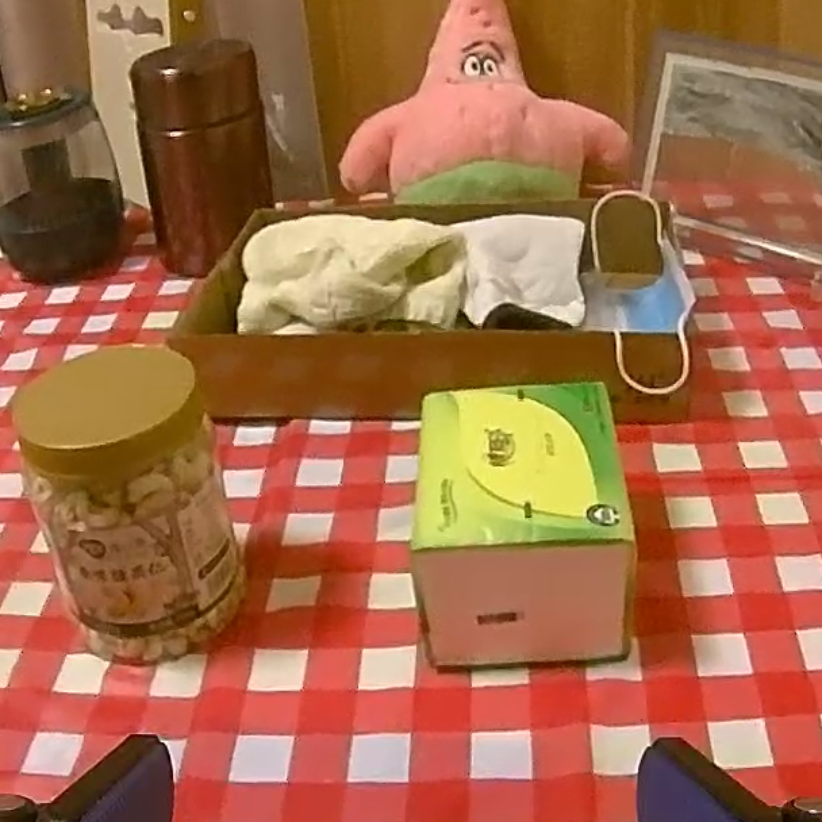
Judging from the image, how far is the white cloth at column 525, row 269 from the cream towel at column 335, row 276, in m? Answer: Roughly 0.130 metres.
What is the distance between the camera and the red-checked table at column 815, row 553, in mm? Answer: Roughly 522 millimetres.
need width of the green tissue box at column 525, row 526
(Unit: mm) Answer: Roughly 97 millimetres.
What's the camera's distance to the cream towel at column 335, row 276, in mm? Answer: Roughly 659 millimetres.
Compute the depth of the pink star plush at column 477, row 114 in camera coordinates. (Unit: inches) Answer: Roughly 30.2 inches.
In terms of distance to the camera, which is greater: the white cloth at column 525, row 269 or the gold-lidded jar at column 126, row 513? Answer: The white cloth.
